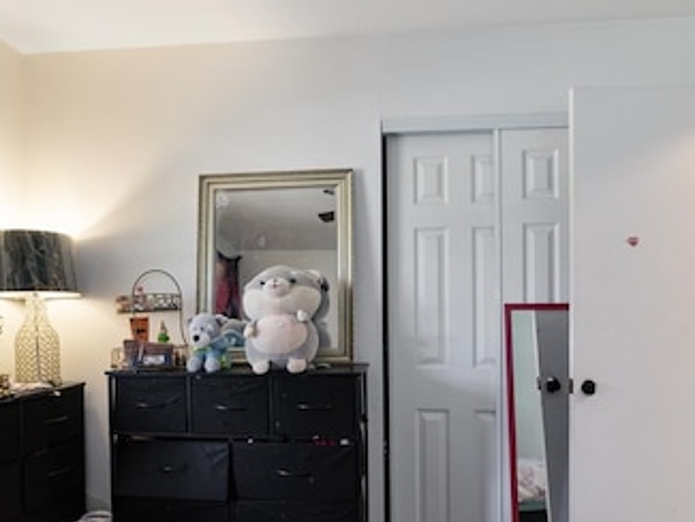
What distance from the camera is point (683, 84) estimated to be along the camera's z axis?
7.37ft

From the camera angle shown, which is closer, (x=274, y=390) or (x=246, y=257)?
(x=274, y=390)

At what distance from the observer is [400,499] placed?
88.1 inches

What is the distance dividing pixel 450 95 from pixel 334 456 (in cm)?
160

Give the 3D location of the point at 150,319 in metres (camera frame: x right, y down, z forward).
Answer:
(-0.88, 0.28, 2.43)

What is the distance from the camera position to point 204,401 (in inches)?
78.5

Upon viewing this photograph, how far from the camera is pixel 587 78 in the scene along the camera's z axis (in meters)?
2.32

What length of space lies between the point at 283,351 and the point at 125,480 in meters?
0.78

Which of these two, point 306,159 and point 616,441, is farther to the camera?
point 306,159

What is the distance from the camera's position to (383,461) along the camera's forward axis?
7.37 ft

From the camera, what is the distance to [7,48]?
8.47 ft

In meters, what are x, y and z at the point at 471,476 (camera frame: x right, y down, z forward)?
(0.55, 0.95, 2.21)

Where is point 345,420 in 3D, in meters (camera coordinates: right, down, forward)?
(0.00, 0.60, 1.92)

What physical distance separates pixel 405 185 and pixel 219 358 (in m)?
1.10

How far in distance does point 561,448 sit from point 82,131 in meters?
2.56

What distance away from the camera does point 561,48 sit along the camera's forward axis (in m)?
2.34

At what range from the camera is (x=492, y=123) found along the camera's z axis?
2338 millimetres

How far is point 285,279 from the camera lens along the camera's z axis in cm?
215

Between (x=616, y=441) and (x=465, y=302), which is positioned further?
(x=465, y=302)

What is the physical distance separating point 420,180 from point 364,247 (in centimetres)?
39

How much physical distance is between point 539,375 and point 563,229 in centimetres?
63
